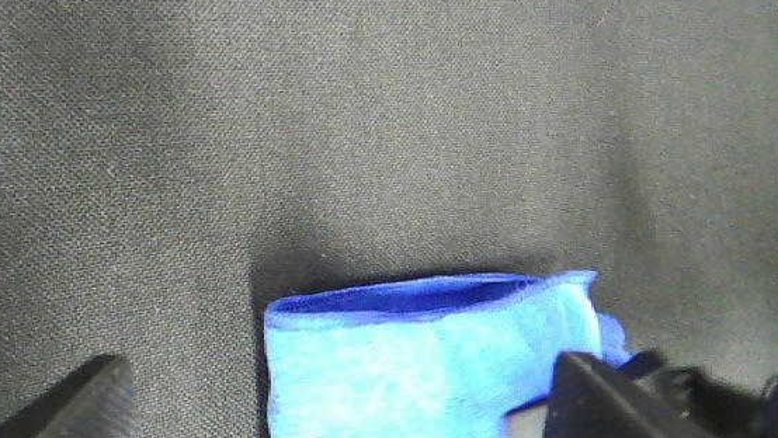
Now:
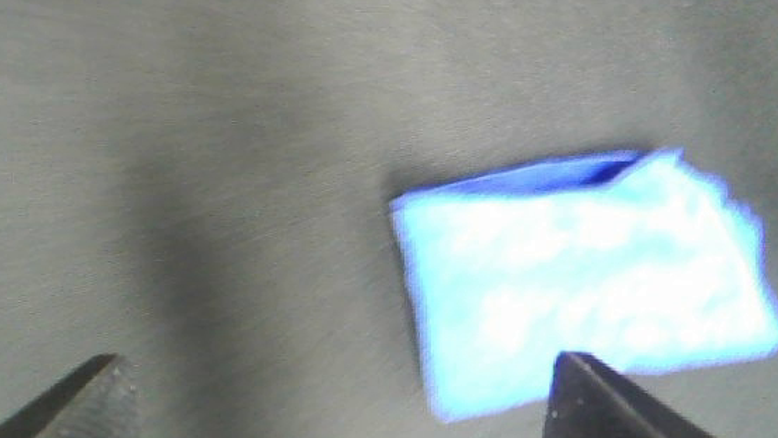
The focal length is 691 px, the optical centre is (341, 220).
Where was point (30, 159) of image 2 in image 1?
out of view
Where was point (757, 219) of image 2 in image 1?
hidden
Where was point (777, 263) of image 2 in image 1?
hidden
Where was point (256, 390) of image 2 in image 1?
out of view
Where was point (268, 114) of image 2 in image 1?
[64, 184]
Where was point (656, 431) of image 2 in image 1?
on the gripper
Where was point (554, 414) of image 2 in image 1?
on the gripper
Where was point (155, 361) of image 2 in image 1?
out of view
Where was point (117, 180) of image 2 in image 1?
out of view
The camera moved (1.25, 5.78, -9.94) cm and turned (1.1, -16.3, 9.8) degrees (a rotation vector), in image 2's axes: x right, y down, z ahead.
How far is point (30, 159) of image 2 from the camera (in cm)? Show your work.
In image 1: out of view, so can't triangulate
Estimated depth ≈ 33.8 cm
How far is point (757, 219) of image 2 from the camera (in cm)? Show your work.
In image 1: hidden, so can't triangulate
Estimated depth ≈ 40.4 cm
